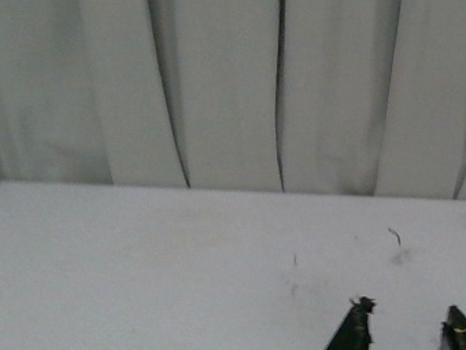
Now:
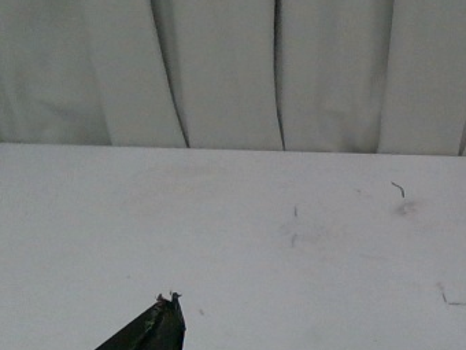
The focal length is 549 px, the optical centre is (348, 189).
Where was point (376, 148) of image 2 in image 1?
[373, 191]
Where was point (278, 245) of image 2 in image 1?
[279, 295]
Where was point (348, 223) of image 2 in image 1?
[347, 272]
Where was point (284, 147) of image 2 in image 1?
[283, 189]
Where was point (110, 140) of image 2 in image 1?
[112, 180]
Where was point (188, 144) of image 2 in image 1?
[189, 185]
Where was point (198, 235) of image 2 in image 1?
[200, 284]
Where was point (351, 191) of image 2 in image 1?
[349, 237]
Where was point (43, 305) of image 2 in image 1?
out of view
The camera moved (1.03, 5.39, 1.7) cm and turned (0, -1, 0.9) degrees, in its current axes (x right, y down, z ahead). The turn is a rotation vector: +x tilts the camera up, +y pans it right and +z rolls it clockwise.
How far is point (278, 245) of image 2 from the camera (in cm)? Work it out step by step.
Same point in image 1: (279, 295)
Lens distortion: small
With the camera's turn undone = (279, 295) rotated by (0, 1, -0.9) degrees = (290, 296)
Parallax in y = 296 - 245 = 51 px
Pixels from centre = 296 - 189 = 107 px
Depth = (focal length × move down - pixels from centre × move ahead) / parallax = (549 × 5.39 - 107 × 1.7) / 51 = (2959.11 - 181.9) / 51 = 2777.21 / 51 = 54.5 cm
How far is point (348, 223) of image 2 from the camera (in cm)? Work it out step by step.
Same point in image 1: (347, 272)
Lens distortion: small
With the camera's turn undone = (347, 272) rotated by (0, 1, -0.9) degrees = (358, 272)
Parallax in y = 272 - 223 = 49 px
Pixels from centre = 272 - 189 = 83 px
Depth = (focal length × move down - pixels from centre × move ahead) / parallax = (549 × 5.39 - 83 × 1.7) / 49 = (2959.11 - 141.1) / 49 = 2818.01 / 49 = 57.5 cm
